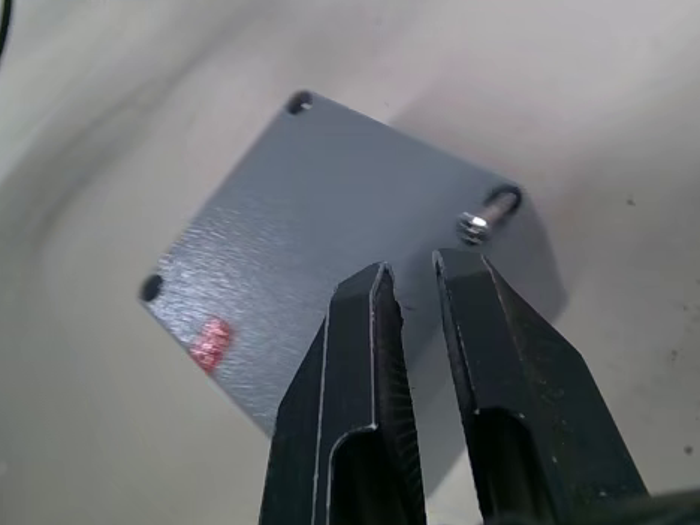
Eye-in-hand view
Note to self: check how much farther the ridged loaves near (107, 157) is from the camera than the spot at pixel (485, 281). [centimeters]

Not visible.

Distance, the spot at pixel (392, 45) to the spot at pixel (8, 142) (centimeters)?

20.9

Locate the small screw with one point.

(485, 219)

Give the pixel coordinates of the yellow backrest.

No yellow backrest in this image.

